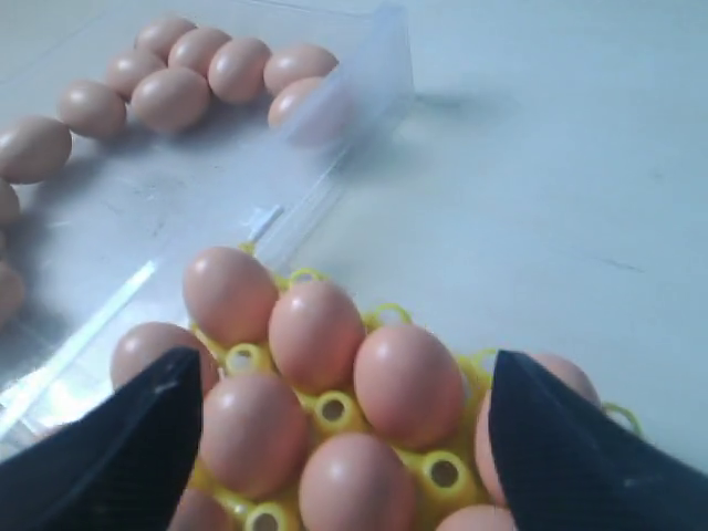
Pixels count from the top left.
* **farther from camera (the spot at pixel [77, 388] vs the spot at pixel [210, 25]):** The spot at pixel [210, 25].
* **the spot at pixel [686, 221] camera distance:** 30.5 cm.
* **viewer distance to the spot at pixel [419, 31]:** 46.5 cm.
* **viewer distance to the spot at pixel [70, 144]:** 39.2 cm.
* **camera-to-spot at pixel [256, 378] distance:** 20.5 cm.
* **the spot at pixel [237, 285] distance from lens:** 24.5 cm.
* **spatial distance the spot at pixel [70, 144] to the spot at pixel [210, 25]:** 15.5 cm.
